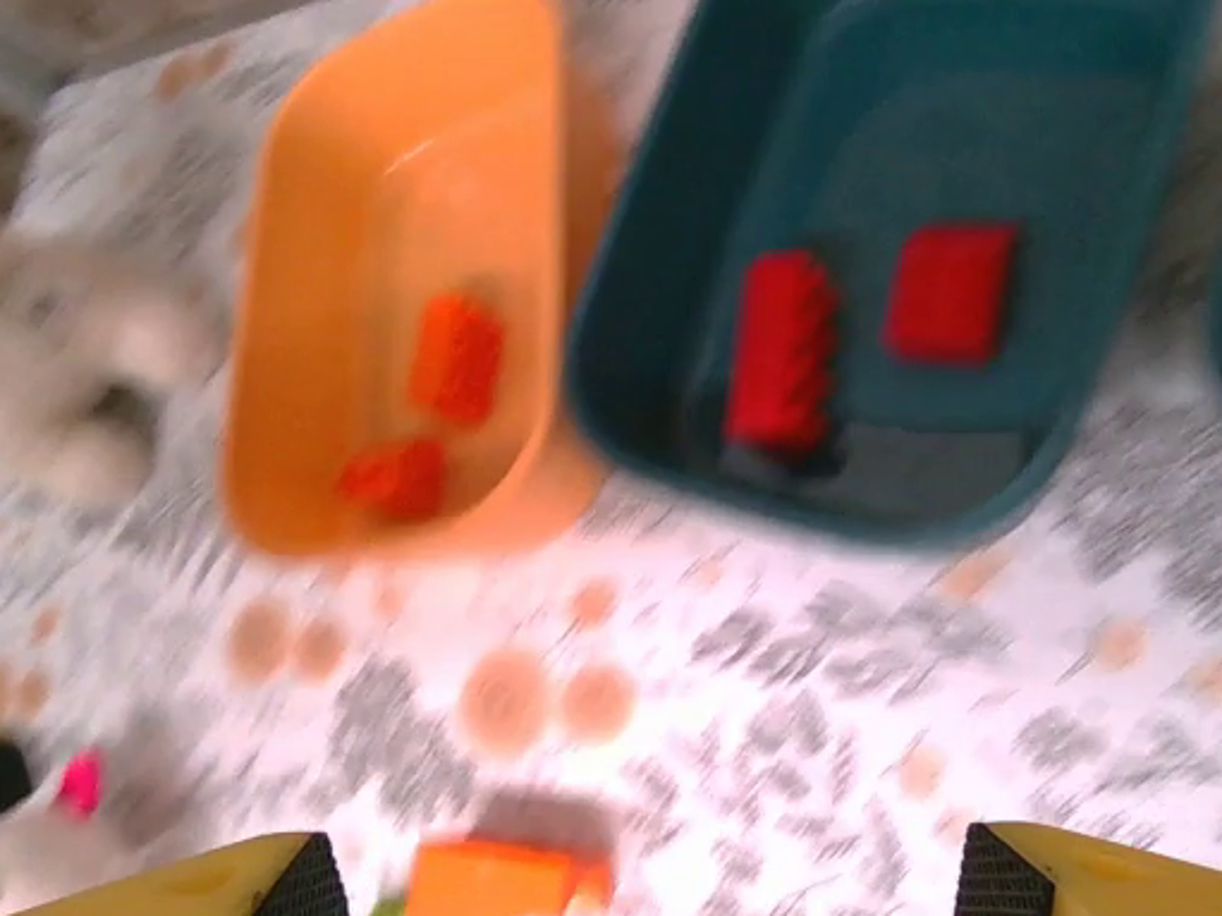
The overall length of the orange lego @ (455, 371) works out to 5.2 cm.
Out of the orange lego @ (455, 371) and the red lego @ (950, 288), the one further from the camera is the orange lego.
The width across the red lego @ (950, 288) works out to 3.5 cm.
